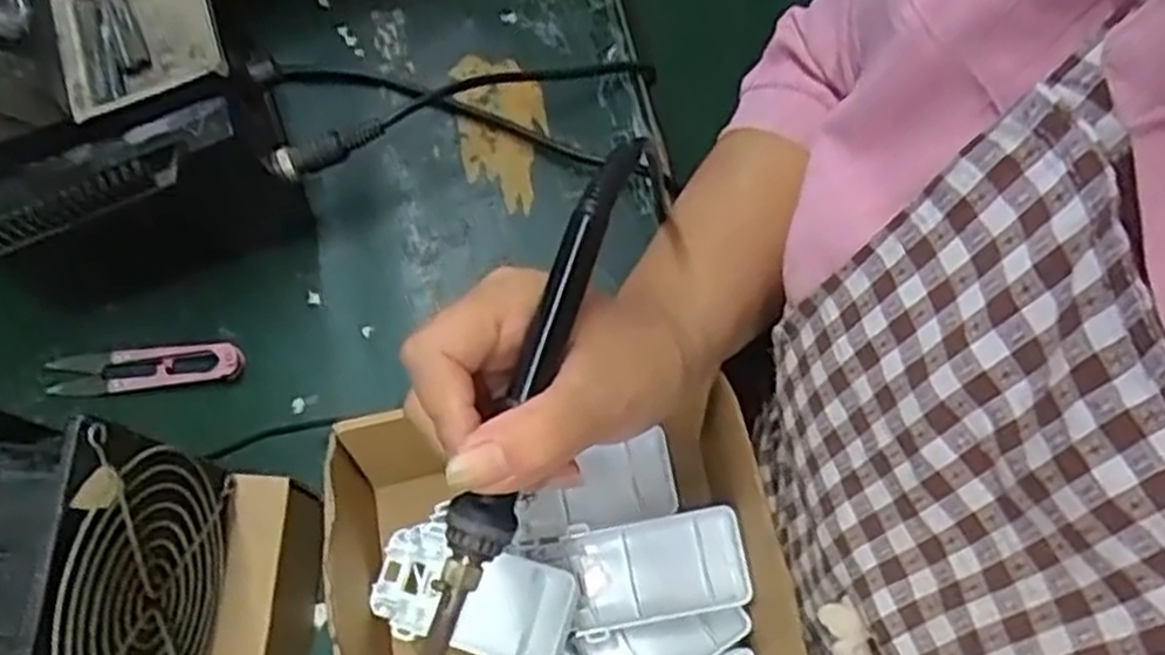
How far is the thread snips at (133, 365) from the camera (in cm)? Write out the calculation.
Edge pixels: (43, 379), (245, 357)
Real span ≈ 10.6 cm
Span in pixels = √((245 - 43)² + (379 - 357)²) = 203 px
Focal length ≈ 880 px
Distance from the camera = focal length × real span / span in pixels = 880 × 10.6 / 203 = 46.0 cm
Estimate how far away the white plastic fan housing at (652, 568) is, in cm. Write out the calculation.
Edge pixels: (521, 554), (733, 510)
Real span ≈ 10.0 cm
Span in pixels = √((733 - 521)² + (554 - 510)²) = 217 px
Distance from the camera = focal length × real span / span in pixels = 880 × 10.0 / 217 = 40.6 cm
